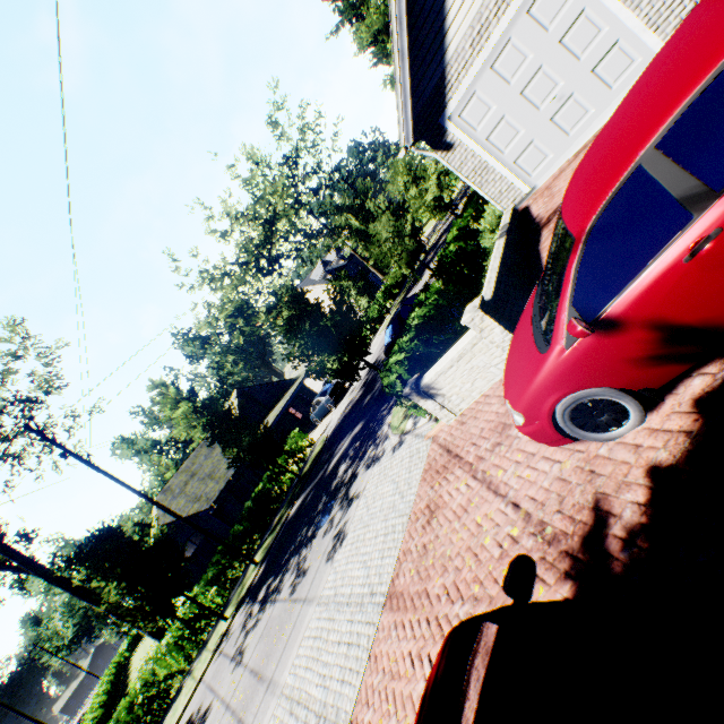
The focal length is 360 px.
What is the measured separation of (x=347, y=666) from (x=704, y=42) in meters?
8.74

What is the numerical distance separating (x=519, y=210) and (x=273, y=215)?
22.6 m

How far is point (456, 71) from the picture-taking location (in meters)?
8.59

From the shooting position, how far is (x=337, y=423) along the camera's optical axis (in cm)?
2244

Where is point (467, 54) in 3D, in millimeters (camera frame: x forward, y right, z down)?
(8320, 2431, -7059)

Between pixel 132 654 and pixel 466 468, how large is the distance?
72.5 m

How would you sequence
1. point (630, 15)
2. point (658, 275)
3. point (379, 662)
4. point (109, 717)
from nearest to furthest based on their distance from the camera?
point (658, 275)
point (379, 662)
point (630, 15)
point (109, 717)

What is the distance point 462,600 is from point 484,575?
49 centimetres

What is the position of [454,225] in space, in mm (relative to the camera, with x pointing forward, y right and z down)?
(16734, 4262, -6302)

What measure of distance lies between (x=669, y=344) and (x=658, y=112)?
1.59 metres

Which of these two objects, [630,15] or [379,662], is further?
[630,15]

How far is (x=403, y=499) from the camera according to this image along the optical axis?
8.50 meters

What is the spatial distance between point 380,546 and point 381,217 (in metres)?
13.9

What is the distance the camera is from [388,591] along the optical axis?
6.77 meters

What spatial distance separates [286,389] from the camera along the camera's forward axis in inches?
1415

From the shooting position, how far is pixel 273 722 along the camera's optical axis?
742 cm

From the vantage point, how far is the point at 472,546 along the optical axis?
16.1 feet

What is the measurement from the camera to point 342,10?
66.9ft

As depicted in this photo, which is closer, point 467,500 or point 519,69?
point 467,500

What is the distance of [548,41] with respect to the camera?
305 inches

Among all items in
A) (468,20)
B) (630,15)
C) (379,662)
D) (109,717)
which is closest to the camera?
(379,662)

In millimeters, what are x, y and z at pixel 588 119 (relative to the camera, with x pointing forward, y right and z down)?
(8328, 5218, -5582)

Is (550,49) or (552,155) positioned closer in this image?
(550,49)
